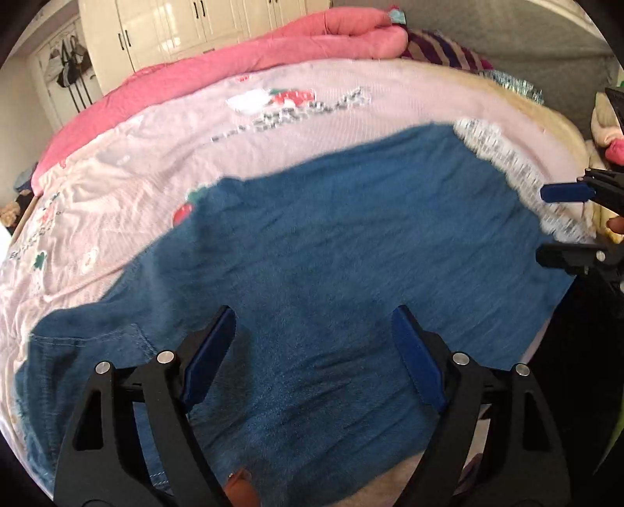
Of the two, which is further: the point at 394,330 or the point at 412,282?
the point at 412,282

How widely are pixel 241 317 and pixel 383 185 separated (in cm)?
13.4

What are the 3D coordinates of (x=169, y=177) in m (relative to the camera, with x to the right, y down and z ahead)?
(-0.171, -0.086, 0.244)

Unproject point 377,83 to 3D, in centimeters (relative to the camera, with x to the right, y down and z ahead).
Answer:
(12.6, -31.8, 36.9)

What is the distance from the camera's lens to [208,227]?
0.510 ft

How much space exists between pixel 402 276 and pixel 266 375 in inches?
3.59

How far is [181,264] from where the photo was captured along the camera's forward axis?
0.14 meters

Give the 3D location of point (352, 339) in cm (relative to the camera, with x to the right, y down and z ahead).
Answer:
(2.1, 4.5, 11.4)

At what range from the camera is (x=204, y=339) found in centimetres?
8.0

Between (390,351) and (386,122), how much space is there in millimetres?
267

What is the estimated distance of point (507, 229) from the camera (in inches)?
5.43

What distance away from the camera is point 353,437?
0.09 meters

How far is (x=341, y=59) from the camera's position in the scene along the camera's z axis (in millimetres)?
528

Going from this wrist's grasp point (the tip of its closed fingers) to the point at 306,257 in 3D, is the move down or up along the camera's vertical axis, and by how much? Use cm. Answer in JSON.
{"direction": "up", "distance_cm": 3.0}

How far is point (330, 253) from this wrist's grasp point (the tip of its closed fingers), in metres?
0.04

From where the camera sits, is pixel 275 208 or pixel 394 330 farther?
pixel 275 208

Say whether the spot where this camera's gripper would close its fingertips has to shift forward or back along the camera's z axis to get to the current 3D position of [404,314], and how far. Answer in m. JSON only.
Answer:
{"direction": "back", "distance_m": 0.033}

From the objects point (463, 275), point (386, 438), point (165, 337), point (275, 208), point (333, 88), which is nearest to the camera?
point (386, 438)

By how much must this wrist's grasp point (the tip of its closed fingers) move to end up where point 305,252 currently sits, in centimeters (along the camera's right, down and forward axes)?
(-0.3, -3.3, 1.4)

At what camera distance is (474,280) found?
0.12m

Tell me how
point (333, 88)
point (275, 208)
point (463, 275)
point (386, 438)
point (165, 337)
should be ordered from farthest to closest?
point (333, 88) → point (275, 208) → point (463, 275) → point (165, 337) → point (386, 438)

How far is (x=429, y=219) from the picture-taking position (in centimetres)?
14.9

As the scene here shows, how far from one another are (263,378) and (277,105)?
37.3 cm

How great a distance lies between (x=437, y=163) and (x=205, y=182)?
8.88 inches

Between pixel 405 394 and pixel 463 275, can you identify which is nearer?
pixel 405 394

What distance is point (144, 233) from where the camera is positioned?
7.64 inches

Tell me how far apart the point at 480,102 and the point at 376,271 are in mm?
466
